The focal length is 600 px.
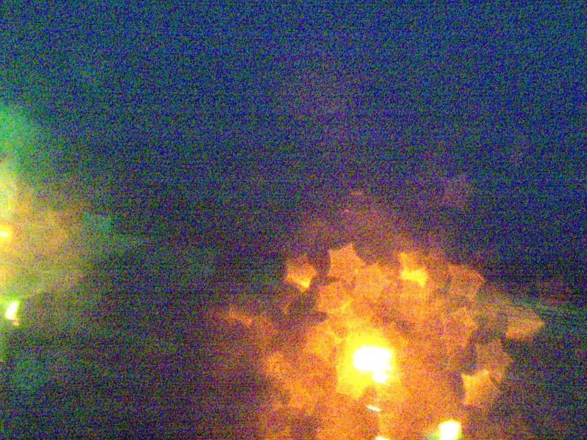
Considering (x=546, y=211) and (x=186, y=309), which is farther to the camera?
(x=186, y=309)

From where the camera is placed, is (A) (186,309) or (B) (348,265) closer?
(B) (348,265)

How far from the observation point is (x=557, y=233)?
2754 millimetres

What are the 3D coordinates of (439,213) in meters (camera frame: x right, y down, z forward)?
(0.74, -0.03, 2.96)

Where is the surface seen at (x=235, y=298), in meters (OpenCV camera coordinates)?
(-0.34, 0.46, 3.67)

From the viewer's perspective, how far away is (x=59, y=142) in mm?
16014

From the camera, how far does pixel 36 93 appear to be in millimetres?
15579

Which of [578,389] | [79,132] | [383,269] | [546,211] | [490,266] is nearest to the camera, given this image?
[546,211]

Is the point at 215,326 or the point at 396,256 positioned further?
the point at 215,326

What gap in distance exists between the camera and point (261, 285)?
356 centimetres

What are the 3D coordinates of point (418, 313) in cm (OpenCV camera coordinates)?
(66, 47, 306)

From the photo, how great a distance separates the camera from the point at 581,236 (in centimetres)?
281

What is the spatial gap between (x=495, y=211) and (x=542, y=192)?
311 millimetres

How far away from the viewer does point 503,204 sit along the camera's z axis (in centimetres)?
289

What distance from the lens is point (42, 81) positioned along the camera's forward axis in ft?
51.0

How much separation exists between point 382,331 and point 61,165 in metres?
14.6

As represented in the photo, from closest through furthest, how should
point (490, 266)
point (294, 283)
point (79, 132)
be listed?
point (490, 266)
point (294, 283)
point (79, 132)

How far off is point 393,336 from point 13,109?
14373mm

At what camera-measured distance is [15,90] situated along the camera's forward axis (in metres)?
15.0

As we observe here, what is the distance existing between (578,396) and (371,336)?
245 inches

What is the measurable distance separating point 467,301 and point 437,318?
0.17 m

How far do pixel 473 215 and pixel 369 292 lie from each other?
0.66 meters

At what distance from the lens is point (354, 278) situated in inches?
126
